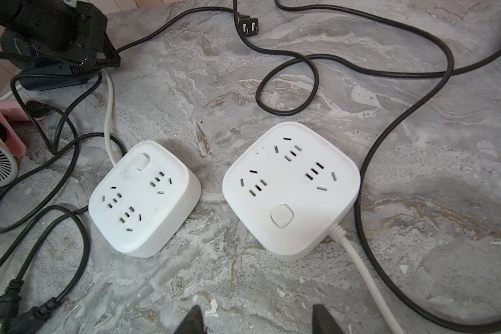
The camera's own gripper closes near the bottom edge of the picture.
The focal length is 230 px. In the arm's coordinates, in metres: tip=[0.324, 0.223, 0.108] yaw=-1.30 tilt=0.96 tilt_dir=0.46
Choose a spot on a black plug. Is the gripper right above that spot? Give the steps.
Black plug: at (4, 309)
Going straight down, the gripper lands at: (291, 316)
Error right in the image ≈ -0.287 m
Error up in the image ≈ 0.002 m
Image right, in the arm's axes = (cos(yaw), sin(yaw)) = (cos(-1.30), sin(-1.30)) = (0.267, -0.964)
Image up, in the arm's axes = (-sin(yaw), cos(yaw)) = (0.964, 0.267)
Move = error right * image right + error up * image up = -0.287 * (0.267, -0.964) + 0.002 * (0.964, 0.267) = (-0.075, 0.277) m
Target = tip + move = (0.324, 0.223) + (-0.075, 0.277) = (0.249, 0.500) m
Length of the move = sqrt((-0.075)^2 + 0.277^2) = 0.287 m
Lined up (within 0.02 m)? 0.287 >= 0.02, so no
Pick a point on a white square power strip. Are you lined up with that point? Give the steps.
White square power strip: at (145, 197)
Going straight down, the gripper lands at: (291, 316)
Error right in the image ≈ -0.133 m
Error up in the image ≈ 0.095 m
Image right, in the arm's axes = (cos(yaw), sin(yaw)) = (cos(-1.30), sin(-1.30)) = (0.267, -0.964)
Image up, in the arm's axes = (-sin(yaw), cos(yaw)) = (0.964, 0.267)
Move = error right * image right + error up * image up = -0.133 * (0.267, -0.964) + 0.095 * (0.964, 0.267) = (0.056, 0.154) m
Target = tip + move = (0.324, 0.223) + (0.056, 0.154) = (0.380, 0.377) m
Length of the move = sqrt(0.056^2 + 0.154^2) = 0.164 m
Lined up (within 0.02 m)? 0.164 >= 0.02, so no
